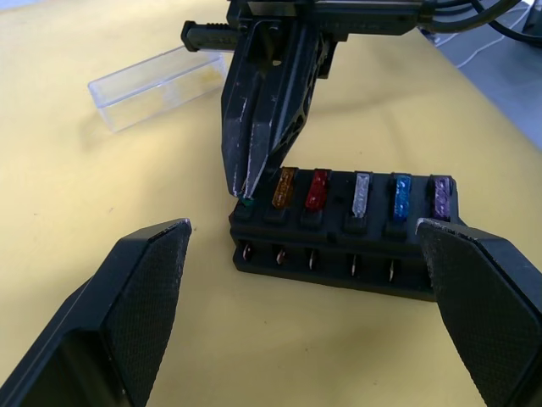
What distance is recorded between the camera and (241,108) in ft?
0.432

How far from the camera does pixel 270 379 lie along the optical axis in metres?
0.127

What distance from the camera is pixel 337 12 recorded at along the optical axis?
137mm

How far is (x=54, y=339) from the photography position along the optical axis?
55 millimetres

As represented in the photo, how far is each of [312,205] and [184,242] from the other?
55 millimetres

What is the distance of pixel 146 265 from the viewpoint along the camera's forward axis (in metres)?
0.071

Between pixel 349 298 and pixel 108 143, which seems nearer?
pixel 349 298

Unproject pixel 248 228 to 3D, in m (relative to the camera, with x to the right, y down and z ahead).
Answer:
(-0.009, 0.010, 0.139)

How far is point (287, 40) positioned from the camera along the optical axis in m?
0.138

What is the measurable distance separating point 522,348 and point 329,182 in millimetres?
91

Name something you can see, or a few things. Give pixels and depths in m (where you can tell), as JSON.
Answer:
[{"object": "teal fuse", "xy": [247, 200], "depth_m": 0.138}, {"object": "clear cover", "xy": [158, 84]}]

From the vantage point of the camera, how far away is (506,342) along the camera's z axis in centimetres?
6.4

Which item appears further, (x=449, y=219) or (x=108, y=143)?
(x=108, y=143)

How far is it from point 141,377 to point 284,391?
73mm

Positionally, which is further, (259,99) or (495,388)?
(259,99)

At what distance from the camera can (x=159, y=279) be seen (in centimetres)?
7.8

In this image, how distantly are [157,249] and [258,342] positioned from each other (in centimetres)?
7.9

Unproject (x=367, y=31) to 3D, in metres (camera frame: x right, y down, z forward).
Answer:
(0.042, -0.075, 0.143)
